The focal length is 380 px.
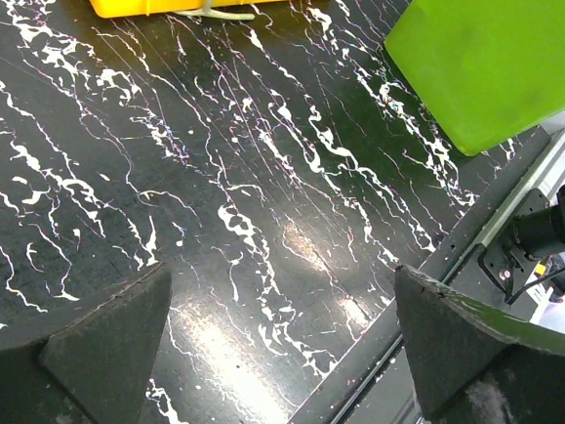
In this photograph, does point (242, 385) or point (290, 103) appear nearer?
point (242, 385)

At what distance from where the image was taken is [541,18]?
42.7 centimetres

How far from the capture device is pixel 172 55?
0.442 metres

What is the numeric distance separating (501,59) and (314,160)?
0.898ft

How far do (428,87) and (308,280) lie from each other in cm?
35.4

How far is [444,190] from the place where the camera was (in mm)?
529

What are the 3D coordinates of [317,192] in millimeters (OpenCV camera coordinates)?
(41, -22, 449)

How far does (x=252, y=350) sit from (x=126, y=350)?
270 mm

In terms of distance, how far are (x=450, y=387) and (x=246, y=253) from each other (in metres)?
0.307

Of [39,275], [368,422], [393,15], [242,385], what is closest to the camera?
[39,275]

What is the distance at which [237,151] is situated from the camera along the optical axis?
42.9 cm

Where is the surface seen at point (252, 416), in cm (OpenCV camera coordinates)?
(-2.8, 18.7, 34.0)

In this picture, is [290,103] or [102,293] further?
[290,103]

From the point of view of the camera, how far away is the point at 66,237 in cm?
33.6

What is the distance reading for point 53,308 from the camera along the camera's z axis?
0.313 metres

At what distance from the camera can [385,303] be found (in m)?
0.432

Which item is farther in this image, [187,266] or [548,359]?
[187,266]

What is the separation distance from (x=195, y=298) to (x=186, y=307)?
0.037 feet

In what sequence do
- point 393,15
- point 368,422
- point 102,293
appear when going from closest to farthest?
point 102,293
point 368,422
point 393,15

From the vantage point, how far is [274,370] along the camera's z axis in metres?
0.361

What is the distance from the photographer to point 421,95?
57.6 centimetres

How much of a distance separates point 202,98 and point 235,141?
0.063m

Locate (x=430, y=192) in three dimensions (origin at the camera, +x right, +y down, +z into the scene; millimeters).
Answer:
(202, -26, 517)
